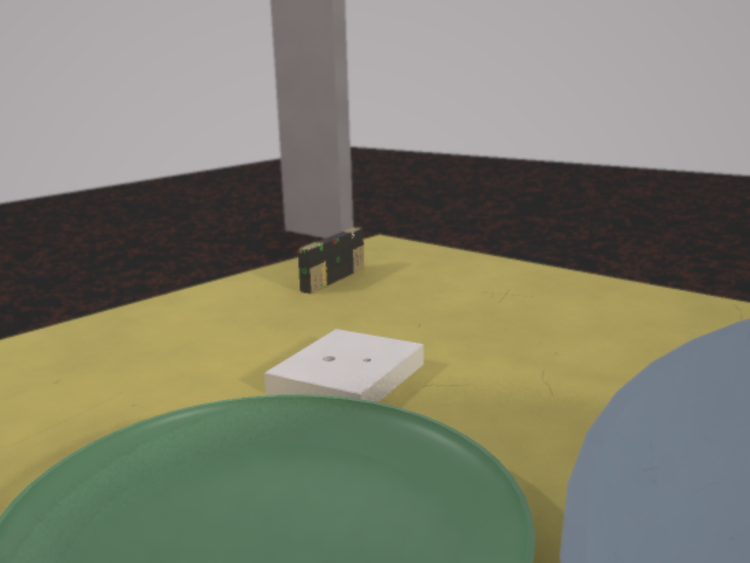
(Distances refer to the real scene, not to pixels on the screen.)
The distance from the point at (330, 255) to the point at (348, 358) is 6.0 inches.
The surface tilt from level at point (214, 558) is 0°.
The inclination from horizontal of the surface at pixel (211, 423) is 31°.
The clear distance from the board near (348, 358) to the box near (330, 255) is 3.7 inches.
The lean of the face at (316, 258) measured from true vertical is 0°.
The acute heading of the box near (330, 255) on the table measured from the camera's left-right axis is 60°.
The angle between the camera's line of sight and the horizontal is 17°.
